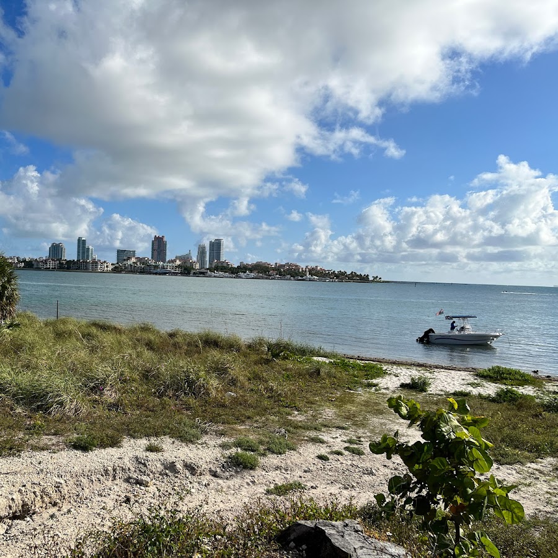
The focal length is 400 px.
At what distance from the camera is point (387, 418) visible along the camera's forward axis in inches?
416

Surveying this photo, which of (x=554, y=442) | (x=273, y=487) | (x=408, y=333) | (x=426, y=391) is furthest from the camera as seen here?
(x=408, y=333)

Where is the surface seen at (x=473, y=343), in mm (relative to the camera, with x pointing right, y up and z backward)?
(16104, -5317, -32969)

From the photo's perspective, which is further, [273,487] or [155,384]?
[155,384]

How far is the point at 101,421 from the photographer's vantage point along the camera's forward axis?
8383 mm

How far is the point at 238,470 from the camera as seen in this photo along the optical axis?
695 centimetres

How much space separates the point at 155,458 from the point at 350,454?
3814 millimetres

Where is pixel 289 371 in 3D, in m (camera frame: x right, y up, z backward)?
(0.41, -3.48, -14.94)

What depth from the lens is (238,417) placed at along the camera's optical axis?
954 centimetres

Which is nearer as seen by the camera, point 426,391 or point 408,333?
point 426,391

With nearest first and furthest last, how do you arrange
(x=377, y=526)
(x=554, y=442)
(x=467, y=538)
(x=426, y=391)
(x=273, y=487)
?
(x=467, y=538)
(x=377, y=526)
(x=273, y=487)
(x=554, y=442)
(x=426, y=391)

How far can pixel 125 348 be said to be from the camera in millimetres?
15227

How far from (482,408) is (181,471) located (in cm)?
921

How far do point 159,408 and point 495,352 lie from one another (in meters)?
28.3

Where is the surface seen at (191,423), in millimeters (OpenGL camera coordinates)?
(-1883, -3129, -8602)

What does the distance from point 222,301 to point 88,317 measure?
31498mm

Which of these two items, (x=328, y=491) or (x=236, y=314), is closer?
(x=328, y=491)

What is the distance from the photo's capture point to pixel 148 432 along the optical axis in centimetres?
800

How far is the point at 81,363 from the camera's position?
1158cm

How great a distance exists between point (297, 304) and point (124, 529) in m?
65.3

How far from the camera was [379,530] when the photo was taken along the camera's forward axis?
498cm

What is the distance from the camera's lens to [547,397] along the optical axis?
14.3 m

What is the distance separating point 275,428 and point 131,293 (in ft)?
243
